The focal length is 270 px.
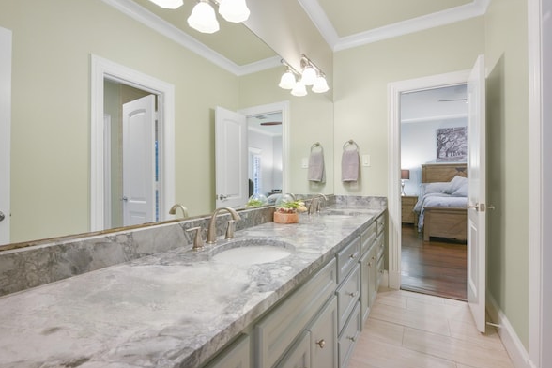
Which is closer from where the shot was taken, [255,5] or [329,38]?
[255,5]

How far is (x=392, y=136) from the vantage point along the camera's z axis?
105 inches

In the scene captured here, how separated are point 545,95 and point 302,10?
5.70 ft

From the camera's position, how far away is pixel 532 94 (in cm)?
135

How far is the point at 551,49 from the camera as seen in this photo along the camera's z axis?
4.21 ft

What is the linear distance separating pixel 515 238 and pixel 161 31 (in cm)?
217

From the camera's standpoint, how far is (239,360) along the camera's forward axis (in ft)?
1.88

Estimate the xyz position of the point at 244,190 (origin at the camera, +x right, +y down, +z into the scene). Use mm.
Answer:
(-189, 36, 1567)

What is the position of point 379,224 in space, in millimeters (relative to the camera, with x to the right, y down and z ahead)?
(920, 364, 2408)

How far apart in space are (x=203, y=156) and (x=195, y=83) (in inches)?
13.3

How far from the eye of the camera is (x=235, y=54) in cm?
145

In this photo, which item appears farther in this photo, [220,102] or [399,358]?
[399,358]

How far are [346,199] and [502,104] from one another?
1460 mm

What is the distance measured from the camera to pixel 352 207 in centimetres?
278

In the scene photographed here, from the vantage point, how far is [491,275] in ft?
7.15

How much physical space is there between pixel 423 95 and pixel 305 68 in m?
3.41

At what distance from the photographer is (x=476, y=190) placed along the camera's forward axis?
6.47 ft

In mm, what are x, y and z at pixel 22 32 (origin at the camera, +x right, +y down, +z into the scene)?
(-621, -370, 626)

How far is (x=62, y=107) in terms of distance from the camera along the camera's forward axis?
0.71m

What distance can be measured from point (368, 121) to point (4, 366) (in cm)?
290

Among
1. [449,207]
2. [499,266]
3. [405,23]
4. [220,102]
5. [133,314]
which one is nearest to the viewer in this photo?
[133,314]

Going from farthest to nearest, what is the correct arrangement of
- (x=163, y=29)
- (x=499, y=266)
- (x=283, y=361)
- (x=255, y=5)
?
(x=499, y=266) > (x=255, y=5) > (x=163, y=29) > (x=283, y=361)

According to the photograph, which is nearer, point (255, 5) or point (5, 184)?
point (5, 184)
